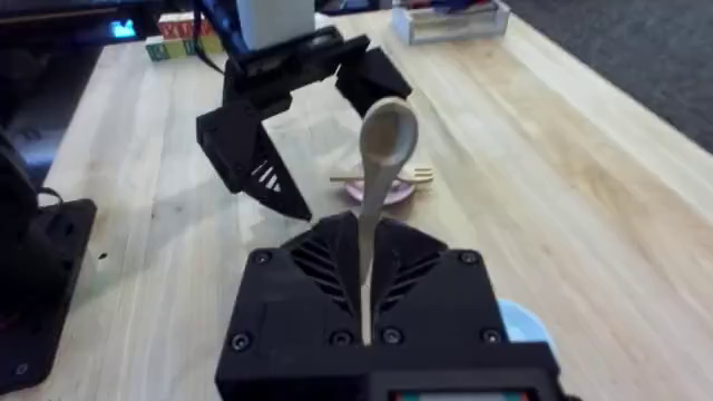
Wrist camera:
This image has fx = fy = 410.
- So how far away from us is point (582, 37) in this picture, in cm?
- roughly 273.2 centimetres
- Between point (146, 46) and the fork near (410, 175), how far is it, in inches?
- roughly 20.9 inches
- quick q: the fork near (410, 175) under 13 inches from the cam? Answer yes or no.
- no
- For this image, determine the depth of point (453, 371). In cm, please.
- roughly 9.6 centimetres
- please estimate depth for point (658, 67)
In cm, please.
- roughly 240.9 centimetres
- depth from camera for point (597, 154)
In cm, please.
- roughly 48.6 centimetres
